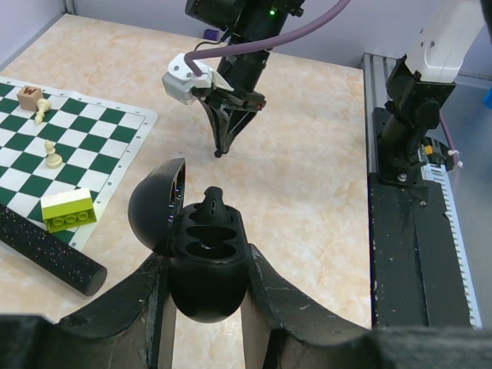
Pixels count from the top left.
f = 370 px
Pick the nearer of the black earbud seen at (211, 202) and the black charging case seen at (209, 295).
black charging case
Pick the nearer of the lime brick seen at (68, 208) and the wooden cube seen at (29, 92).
lime brick
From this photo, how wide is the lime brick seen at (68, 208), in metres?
0.065
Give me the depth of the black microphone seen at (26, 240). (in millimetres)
443
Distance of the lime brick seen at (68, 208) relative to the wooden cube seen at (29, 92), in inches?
11.0
